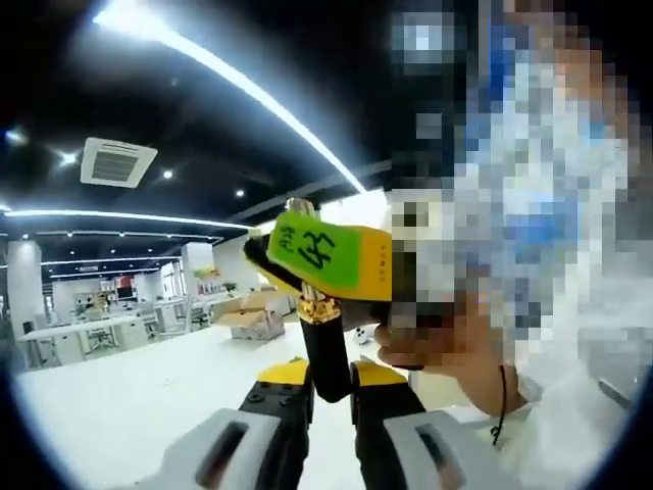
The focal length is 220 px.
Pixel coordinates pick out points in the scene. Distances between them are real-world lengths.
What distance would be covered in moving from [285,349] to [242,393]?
11.71 inches

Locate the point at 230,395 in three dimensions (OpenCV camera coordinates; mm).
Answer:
(-237, 322, 388)

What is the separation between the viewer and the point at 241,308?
96.0 cm

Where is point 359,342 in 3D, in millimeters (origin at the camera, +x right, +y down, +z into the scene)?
(88, 264, 634)

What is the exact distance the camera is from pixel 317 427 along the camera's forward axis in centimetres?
27.5

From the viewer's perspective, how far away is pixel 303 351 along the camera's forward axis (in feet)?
2.161

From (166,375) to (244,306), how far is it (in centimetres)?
53.3

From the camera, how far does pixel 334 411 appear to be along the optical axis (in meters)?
0.315

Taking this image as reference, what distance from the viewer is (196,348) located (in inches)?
30.17

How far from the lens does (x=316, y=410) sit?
324 millimetres

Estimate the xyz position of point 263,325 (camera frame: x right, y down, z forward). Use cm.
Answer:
(-27.6, 27.4, 82.1)

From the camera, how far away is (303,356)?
0.612m

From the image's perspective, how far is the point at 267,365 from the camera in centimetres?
56.3

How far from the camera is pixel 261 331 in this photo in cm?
82.6
